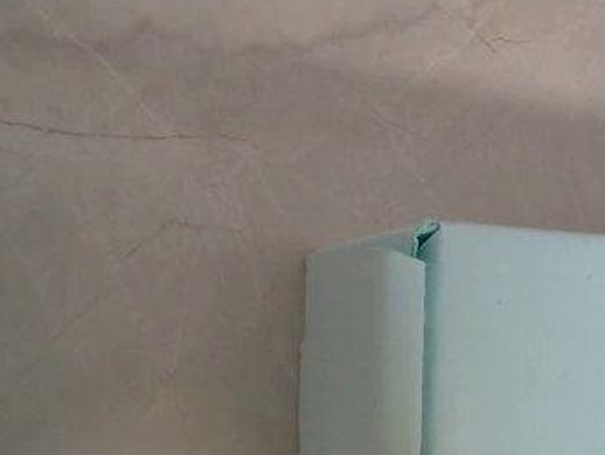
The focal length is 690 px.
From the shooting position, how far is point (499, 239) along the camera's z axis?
0.336 ft

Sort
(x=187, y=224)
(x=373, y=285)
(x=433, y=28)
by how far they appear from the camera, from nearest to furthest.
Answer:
(x=373, y=285), (x=187, y=224), (x=433, y=28)

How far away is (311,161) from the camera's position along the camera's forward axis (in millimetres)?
131

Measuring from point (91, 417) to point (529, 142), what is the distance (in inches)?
4.22

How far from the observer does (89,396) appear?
0.112 metres

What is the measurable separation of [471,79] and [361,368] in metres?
0.076

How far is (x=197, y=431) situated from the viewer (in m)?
0.119

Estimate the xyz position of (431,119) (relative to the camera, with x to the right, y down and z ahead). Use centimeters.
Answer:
(2.7, -2.2, 14.2)

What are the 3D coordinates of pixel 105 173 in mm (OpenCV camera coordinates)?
(-31, -8, 115)

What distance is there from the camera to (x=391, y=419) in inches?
3.71

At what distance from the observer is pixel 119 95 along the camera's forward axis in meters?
0.117

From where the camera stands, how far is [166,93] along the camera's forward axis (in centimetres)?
12.0

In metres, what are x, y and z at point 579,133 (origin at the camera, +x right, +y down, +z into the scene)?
(0.067, -0.023, 0.160)

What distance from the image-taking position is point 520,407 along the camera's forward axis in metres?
0.101

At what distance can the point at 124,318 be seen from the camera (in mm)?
115

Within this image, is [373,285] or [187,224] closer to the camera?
[373,285]

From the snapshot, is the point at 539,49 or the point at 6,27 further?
the point at 539,49

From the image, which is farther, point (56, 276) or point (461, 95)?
point (461, 95)

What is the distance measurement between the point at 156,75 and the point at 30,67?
0.019m

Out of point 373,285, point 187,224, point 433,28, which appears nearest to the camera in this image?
point 373,285

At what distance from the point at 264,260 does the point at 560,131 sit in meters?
0.080

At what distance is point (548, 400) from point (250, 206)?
61 mm
